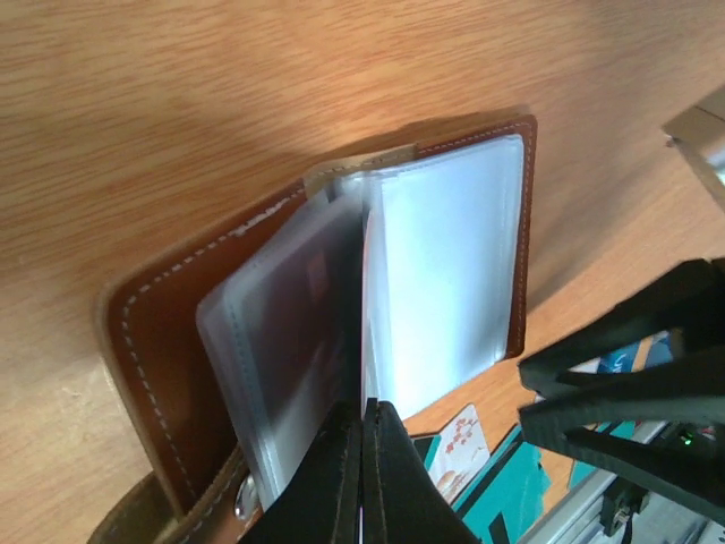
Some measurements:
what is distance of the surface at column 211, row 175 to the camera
About 105 mm.

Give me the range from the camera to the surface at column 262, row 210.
Close to 114 mm.

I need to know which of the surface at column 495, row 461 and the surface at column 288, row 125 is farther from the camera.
the surface at column 495, row 461

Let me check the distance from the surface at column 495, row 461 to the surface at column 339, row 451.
approx 204 mm

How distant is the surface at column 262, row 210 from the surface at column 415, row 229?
Just about 48 mm.

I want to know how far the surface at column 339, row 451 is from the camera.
The depth is 70 mm.

